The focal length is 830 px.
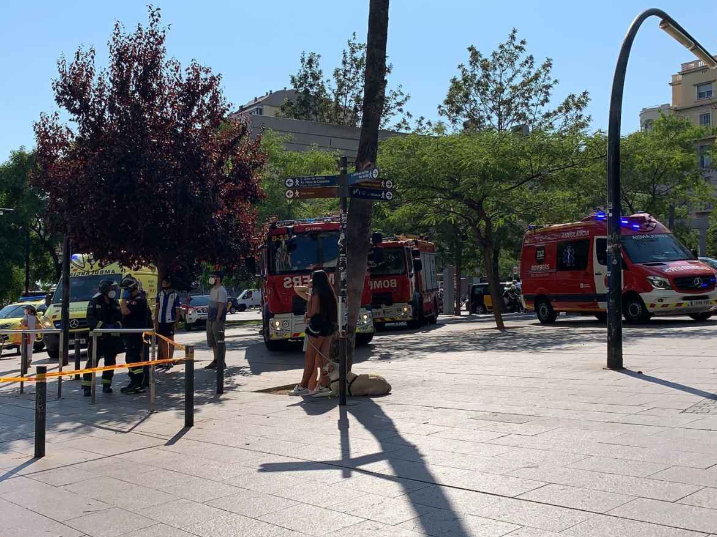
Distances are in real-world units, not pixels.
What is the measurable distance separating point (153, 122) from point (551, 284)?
1243 centimetres

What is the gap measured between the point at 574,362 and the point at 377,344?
22.4 ft

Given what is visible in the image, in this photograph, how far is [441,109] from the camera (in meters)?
44.0

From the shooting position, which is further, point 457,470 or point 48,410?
point 48,410

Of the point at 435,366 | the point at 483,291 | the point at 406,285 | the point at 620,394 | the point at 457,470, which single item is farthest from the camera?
the point at 483,291

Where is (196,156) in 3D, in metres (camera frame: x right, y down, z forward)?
(-3.12, -2.16, 15.78)

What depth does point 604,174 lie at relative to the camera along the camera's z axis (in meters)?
24.6

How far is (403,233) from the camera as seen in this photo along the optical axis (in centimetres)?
3073

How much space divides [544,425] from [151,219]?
376 inches

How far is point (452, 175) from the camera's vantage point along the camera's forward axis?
22401 millimetres

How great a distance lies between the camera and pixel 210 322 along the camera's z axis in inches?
617

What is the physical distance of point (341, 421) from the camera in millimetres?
8981

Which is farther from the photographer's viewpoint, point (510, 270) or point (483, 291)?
point (510, 270)

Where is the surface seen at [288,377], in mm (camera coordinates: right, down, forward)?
(-1176, 1829, 13833)

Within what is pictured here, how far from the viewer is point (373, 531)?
194 inches

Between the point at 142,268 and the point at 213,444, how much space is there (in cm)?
1387

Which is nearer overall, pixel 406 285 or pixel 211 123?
pixel 211 123

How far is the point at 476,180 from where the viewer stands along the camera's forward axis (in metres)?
21.7

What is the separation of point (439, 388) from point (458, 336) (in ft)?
31.2

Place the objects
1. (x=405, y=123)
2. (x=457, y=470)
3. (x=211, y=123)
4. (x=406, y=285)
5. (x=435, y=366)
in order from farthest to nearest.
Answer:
1. (x=405, y=123)
2. (x=406, y=285)
3. (x=211, y=123)
4. (x=435, y=366)
5. (x=457, y=470)

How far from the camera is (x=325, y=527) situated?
16.5ft

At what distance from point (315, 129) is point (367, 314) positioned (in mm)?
37539

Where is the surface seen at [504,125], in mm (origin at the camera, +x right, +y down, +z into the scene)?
(7502, -7398, 43246)
